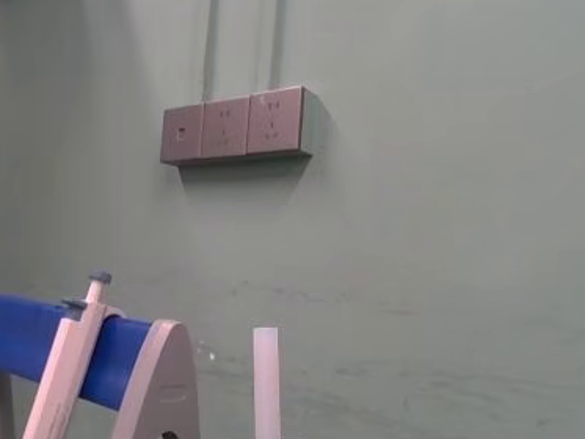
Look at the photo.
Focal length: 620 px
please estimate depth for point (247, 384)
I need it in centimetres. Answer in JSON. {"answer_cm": 85.9}
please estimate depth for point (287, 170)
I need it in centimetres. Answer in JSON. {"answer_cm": 87.0}
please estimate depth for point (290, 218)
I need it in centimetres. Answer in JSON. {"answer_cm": 85.7}
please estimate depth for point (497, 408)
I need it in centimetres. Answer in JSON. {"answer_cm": 67.3}
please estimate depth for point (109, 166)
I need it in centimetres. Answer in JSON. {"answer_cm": 109.5}
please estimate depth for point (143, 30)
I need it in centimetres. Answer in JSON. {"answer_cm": 108.9}
